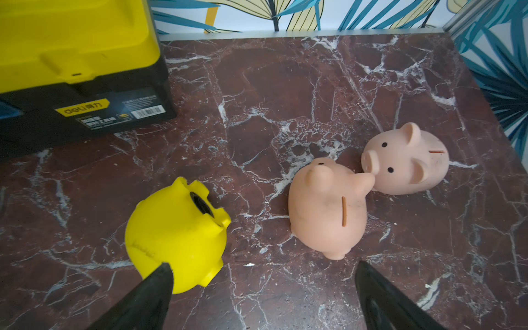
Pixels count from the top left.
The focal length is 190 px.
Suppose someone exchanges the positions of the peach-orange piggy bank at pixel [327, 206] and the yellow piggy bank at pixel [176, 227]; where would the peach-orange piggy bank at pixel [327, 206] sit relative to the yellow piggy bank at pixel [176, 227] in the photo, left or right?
left
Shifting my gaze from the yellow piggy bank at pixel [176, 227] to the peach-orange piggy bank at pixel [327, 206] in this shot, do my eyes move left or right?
right
